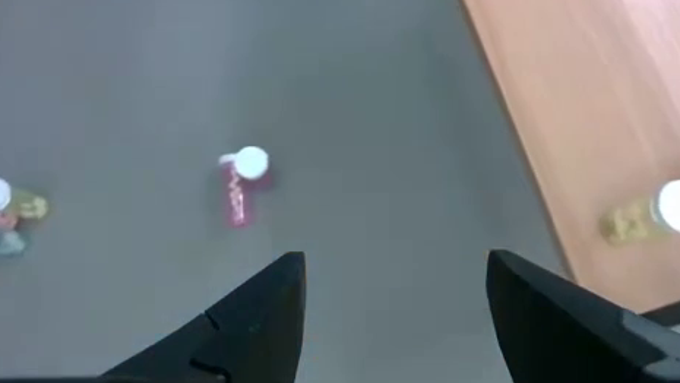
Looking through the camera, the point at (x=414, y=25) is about 48 centimetres away.
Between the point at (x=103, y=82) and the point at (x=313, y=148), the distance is 22 centimetres.
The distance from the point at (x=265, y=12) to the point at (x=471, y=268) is 32 centimetres.
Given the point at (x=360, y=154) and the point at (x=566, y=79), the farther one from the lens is the point at (x=360, y=154).
